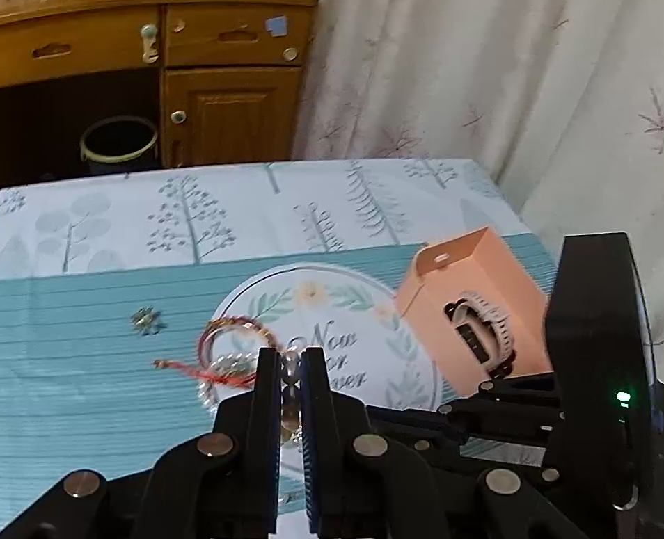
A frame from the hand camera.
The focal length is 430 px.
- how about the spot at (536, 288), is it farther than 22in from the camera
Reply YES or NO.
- NO
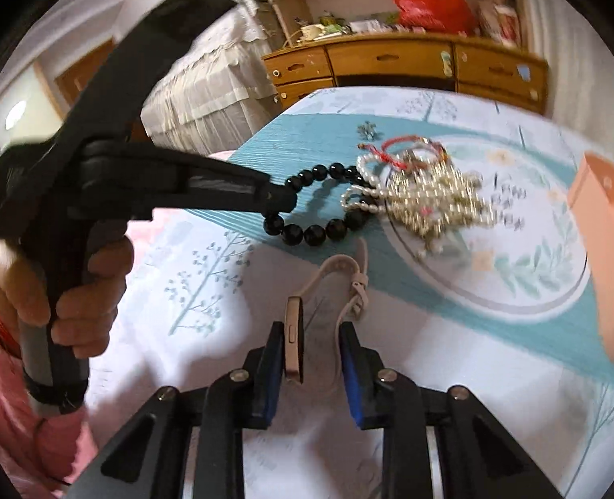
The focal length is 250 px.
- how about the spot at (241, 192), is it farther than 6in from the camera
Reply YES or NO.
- NO
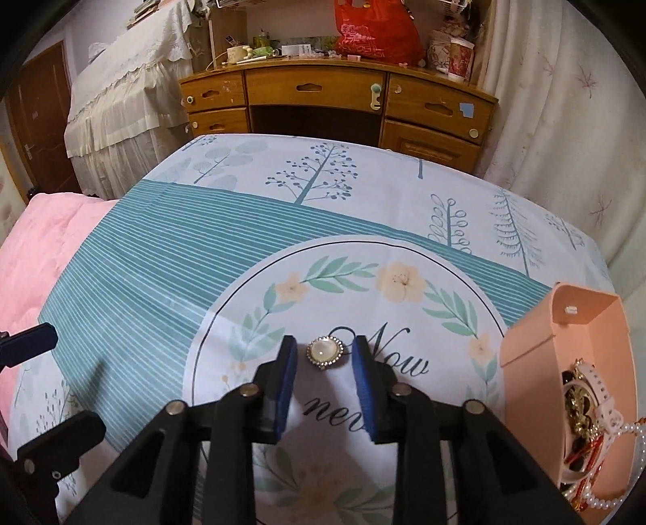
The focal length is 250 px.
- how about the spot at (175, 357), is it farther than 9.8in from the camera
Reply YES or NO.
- NO
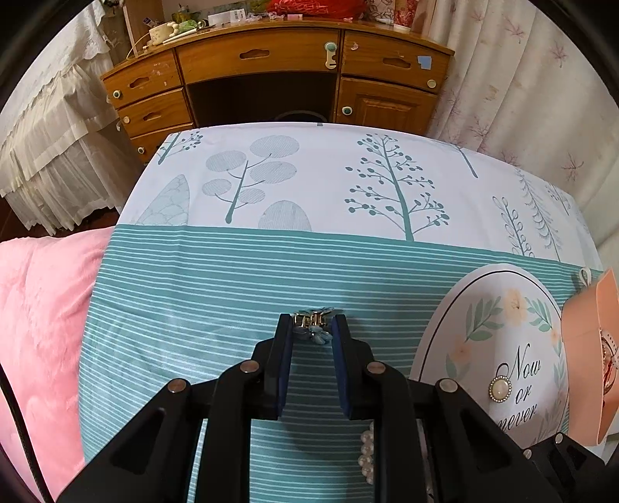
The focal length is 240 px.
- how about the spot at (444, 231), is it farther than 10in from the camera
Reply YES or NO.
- NO
